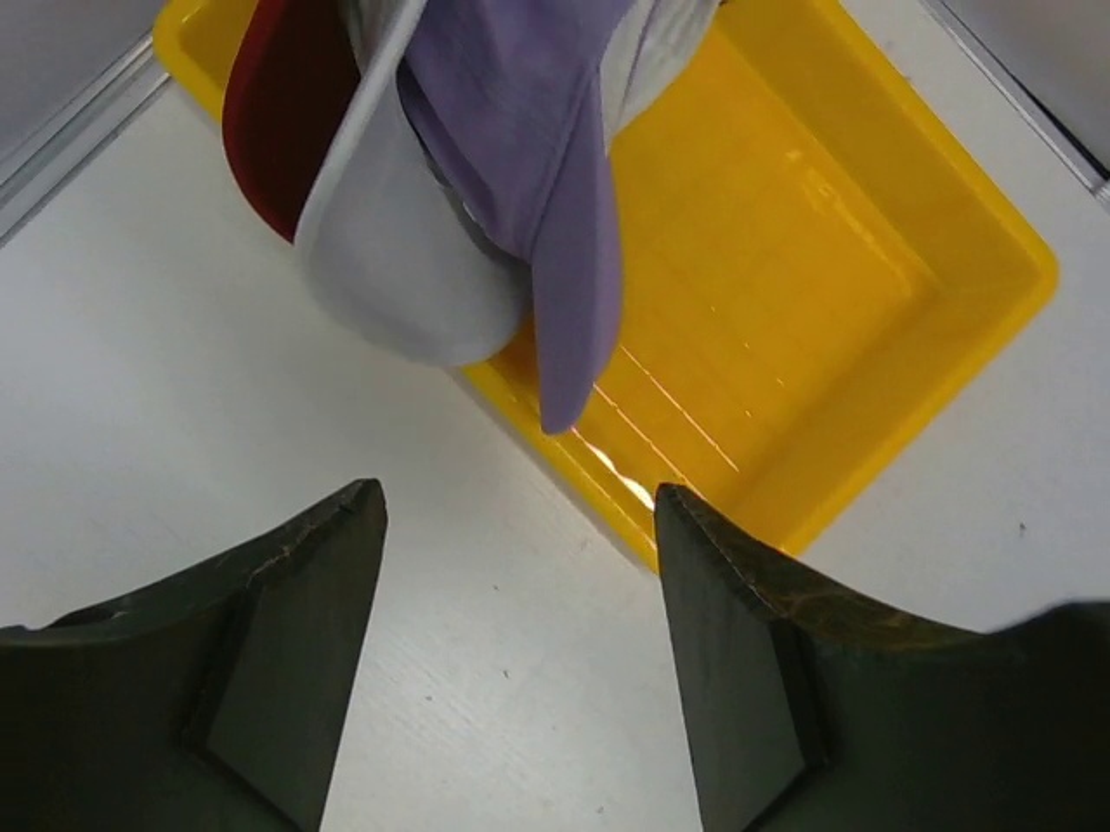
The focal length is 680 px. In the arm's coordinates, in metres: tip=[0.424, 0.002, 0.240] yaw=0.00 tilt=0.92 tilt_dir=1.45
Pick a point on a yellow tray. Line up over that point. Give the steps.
Yellow tray: at (833, 260)
Going straight down, the gripper lands at: (473, 463)
Gap right in the picture: about 0.200 m
Gap up in the picture: about 0.113 m
Picture right, in the arm's axes = (cos(yaw), sin(yaw)) = (cos(0.00), sin(0.00)) = (1.000, 0.000)
Picture up, in the arm's axes = (-sin(yaw), cos(yaw)) = (0.000, 1.000)
Move = gap right * picture right + gap up * picture up = 0.200 * (1.000, 0.000) + 0.113 * (0.000, 1.000) = (0.200, 0.113) m
Target = tip + move = (0.424, 0.002) + (0.200, 0.113) = (0.624, 0.115) m
Distance to move = sqrt(0.200^2 + 0.113^2) = 0.230 m
Lined up before the move (within 0.02 m)? 0.230 >= 0.02, so no
